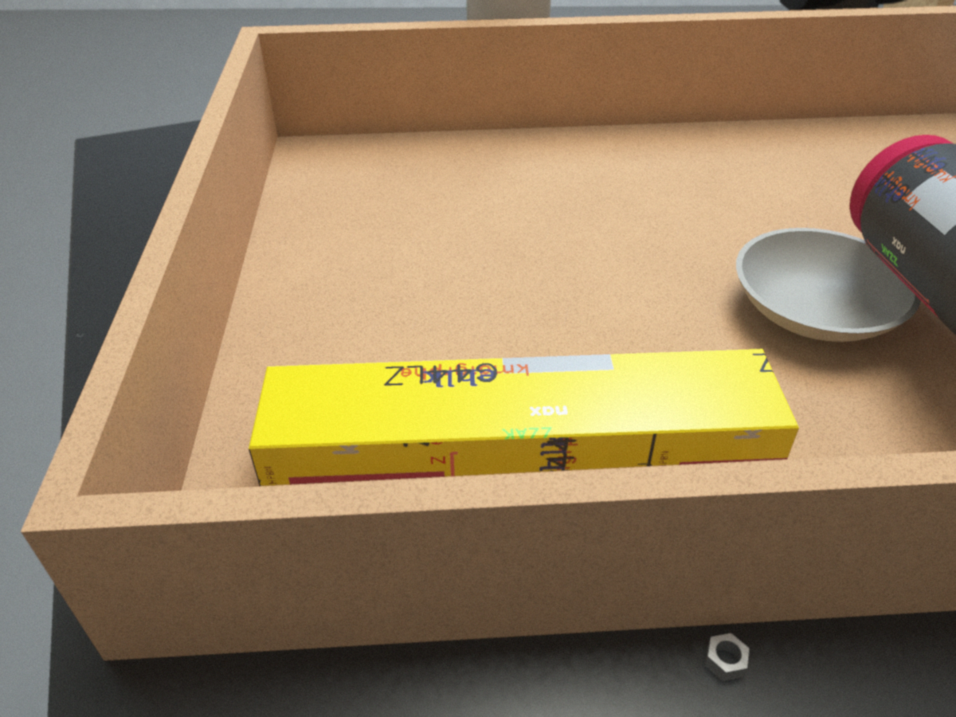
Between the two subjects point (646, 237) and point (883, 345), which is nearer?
point (883, 345)

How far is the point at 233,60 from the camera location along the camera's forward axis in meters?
0.487

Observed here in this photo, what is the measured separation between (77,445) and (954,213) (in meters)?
0.349

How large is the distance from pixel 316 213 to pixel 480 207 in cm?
10.0

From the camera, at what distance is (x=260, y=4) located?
9.458 feet

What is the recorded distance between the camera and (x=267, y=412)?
12.37 inches

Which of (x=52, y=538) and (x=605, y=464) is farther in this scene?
(x=605, y=464)

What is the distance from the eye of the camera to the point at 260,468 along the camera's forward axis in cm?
30.9

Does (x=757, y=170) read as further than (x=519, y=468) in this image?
Yes

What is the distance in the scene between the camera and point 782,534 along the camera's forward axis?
255 mm

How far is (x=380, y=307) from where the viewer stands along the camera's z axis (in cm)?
42.3

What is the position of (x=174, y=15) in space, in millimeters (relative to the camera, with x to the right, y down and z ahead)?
(-1071, -1212, 2845)

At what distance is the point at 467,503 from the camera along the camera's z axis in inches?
9.34

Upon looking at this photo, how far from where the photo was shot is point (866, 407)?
0.365 metres

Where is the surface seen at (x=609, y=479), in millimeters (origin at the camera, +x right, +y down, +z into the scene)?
(40, 37, 243)

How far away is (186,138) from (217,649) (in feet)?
1.338

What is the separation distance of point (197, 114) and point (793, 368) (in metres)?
2.201
